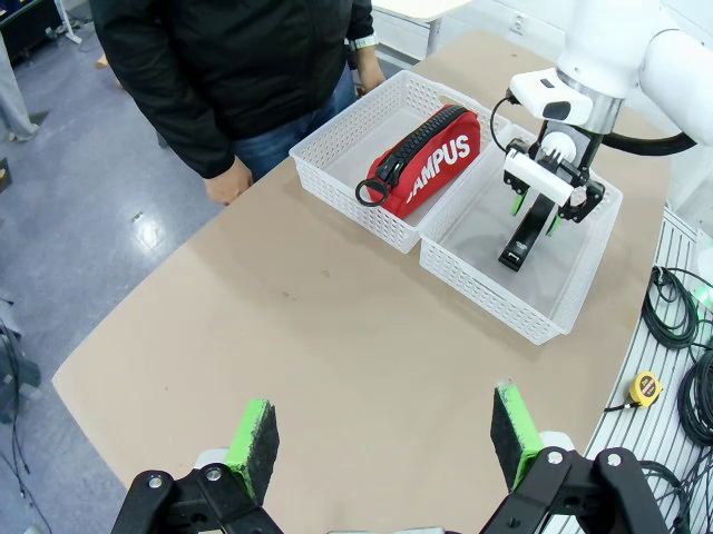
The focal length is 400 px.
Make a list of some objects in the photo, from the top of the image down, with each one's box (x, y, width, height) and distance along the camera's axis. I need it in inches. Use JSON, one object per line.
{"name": "white plastic basket", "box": [290, 71, 201, 183], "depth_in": 23.9}
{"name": "red pencil case", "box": [355, 105, 125, 114], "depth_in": 22.0}
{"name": "white plastic basket", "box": [420, 146, 203, 199], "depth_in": 21.5}
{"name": "yellow tape measure", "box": [629, 372, 34, 35], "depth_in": 21.4}

